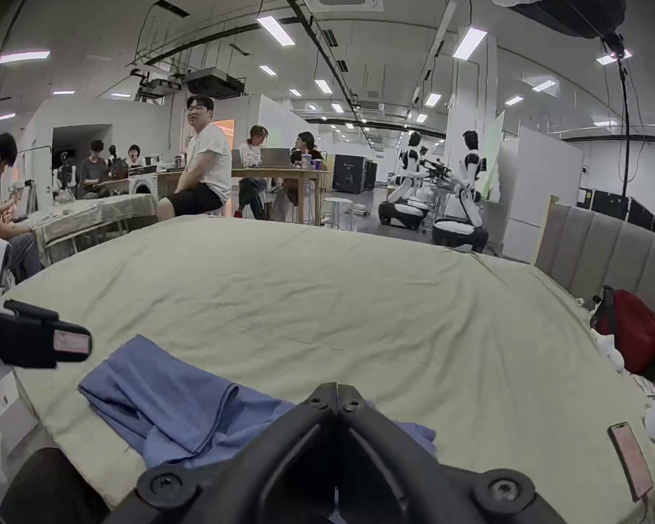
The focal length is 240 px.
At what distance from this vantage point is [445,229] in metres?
2.71

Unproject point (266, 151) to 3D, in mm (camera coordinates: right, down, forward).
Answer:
(-600, -1080, 2200)

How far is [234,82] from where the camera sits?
554.4 cm

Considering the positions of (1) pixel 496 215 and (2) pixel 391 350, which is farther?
(1) pixel 496 215

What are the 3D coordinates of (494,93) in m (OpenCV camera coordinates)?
(3.821, -4.084, 3.967)

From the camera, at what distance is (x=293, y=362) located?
337 millimetres

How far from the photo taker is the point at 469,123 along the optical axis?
4507mm

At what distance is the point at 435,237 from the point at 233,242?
2664 millimetres

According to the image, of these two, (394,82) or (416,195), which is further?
(394,82)

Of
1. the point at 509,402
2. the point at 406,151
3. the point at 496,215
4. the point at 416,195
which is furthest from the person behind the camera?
the point at 416,195

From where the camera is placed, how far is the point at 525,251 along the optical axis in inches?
96.86

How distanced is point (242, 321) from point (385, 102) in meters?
9.72

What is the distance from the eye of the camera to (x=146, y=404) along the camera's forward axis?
210 mm

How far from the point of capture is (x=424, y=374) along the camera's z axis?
1.064 feet

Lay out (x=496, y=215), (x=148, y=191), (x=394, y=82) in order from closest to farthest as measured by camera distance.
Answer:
(x=148, y=191)
(x=496, y=215)
(x=394, y=82)

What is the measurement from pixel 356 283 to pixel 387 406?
14.50 inches

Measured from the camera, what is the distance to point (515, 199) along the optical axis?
92.98 inches

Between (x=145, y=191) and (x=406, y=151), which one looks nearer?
(x=145, y=191)

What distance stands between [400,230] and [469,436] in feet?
11.52

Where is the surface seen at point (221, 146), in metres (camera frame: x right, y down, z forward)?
(-0.775, -0.841, 1.555)

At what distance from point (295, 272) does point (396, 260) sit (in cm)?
36.5

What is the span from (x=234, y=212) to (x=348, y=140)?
685.9cm

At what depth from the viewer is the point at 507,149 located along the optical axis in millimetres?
2567
